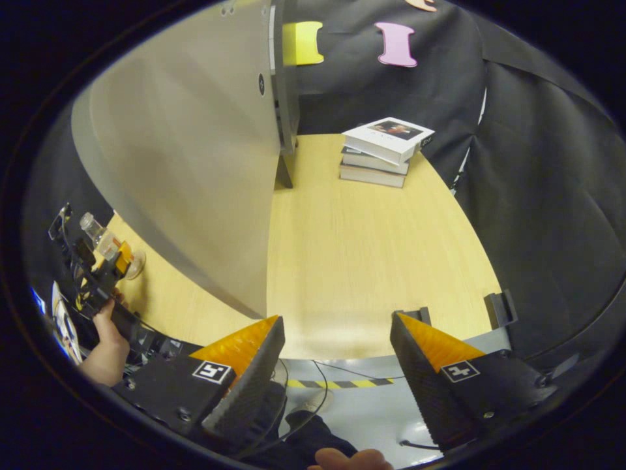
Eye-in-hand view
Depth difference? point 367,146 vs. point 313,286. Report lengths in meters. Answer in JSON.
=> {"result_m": 0.085}
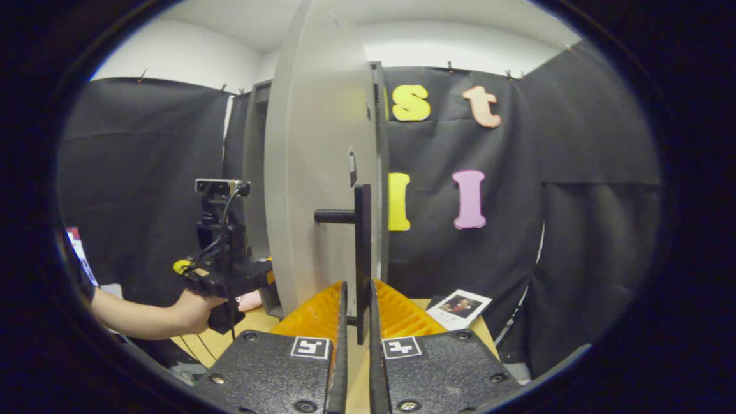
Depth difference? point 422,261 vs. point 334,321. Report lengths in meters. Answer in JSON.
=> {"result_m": 0.689}
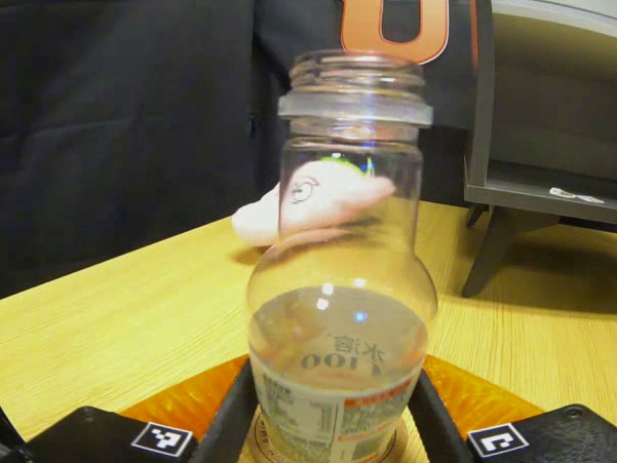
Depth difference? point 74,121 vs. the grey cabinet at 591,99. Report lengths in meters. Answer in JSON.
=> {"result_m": 0.217}
